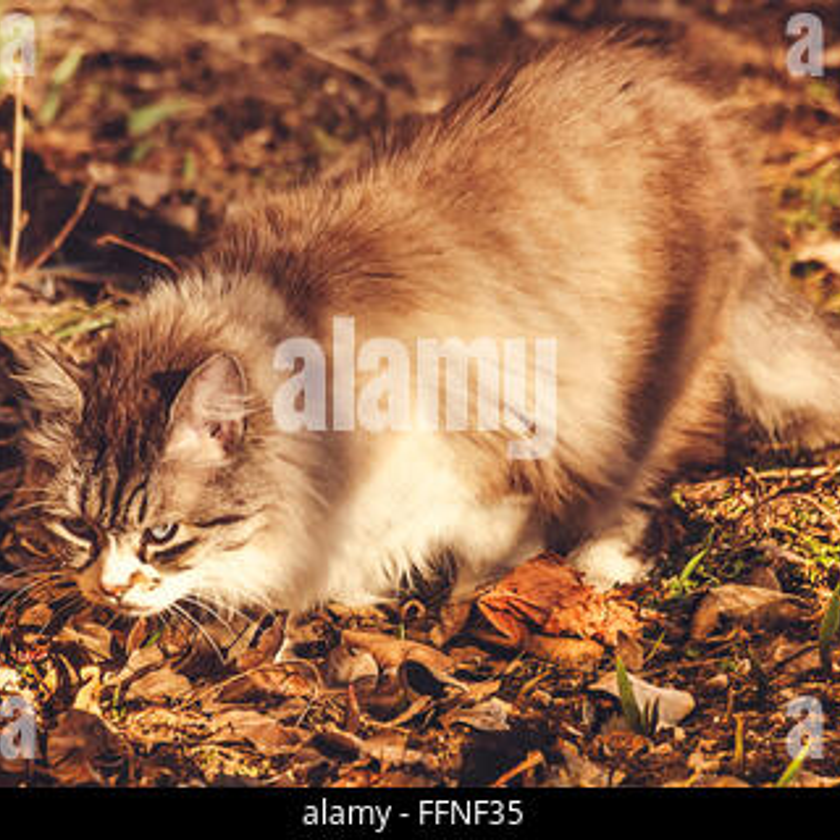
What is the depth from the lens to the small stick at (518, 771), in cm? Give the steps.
Edge pixels: (496, 787), (542, 752)
Real size parallel to the image plane ≈ 10.9 cm
Size in pixels = sqrt((542 - 496)^2 + (787 - 752)^2) = 58 px
Focal length ≈ 1120 px
Depth = focal length * real size / size in pixels = 1120 * 10.9 / 58 = 210.5 cm
